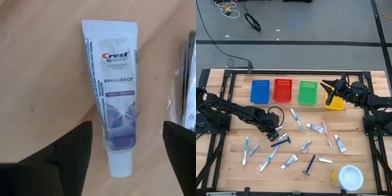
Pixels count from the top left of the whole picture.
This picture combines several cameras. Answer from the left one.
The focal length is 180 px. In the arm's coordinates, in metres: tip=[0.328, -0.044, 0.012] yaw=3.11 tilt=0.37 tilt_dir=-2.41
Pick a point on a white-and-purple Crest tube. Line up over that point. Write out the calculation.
White-and-purple Crest tube: at (111, 92)
Going straight down, the gripper lands at: (129, 130)
Offset right in the picture ~ -0.011 m
Offset up in the picture ~ 0.024 m
Picture right, in the arm's axes = (cos(yaw), sin(yaw)) = (cos(3.11), sin(3.11)) = (-1.000, 0.032)
Picture up, in the arm's axes = (-sin(yaw), cos(yaw)) = (-0.032, -1.000)
Move = offset right * picture right + offset up * picture up = -0.011 * (-1.000, 0.032) + 0.024 * (-0.032, -1.000) = (0.010, -0.024) m
Target = tip + move = (0.328, -0.044) + (0.010, -0.024) = (0.338, -0.068) m
Length of the move = sqrt(0.010**2 + (-0.024)**2) = 0.026 m
Lined up already (within 0.02 m)? 0.026 >= 0.02, so no
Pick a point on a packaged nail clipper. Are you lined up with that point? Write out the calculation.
Packaged nail clipper: at (193, 81)
Going straight down, the gripper lands at: (129, 130)
Offset right in the picture ~ 0.052 m
Offset up in the picture ~ 0.030 m
Picture right, in the arm's axes = (cos(yaw), sin(yaw)) = (cos(3.11), sin(3.11)) = (-1.000, 0.032)
Picture up, in the arm's axes = (-sin(yaw), cos(yaw)) = (-0.032, -1.000)
Move = offset right * picture right + offset up * picture up = 0.052 * (-1.000, 0.032) + 0.030 * (-0.032, -1.000) = (-0.053, -0.028) m
Target = tip + move = (0.328, -0.044) + (-0.053, -0.028) = (0.275, -0.072) m
Length of the move = sqrt((-0.053)**2 + (-0.028)**2) = 0.060 m
Lined up (within 0.02 m)? 0.060 >= 0.02, so no
